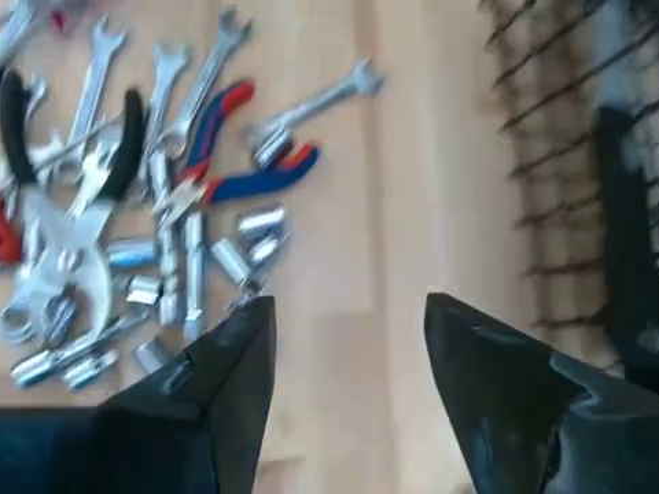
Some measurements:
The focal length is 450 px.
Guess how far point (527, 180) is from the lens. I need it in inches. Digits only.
13.0
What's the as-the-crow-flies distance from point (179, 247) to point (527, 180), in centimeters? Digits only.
24.8
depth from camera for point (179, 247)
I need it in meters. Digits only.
0.251
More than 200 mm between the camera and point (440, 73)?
Yes
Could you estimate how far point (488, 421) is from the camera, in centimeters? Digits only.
8.0
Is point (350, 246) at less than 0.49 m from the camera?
Yes
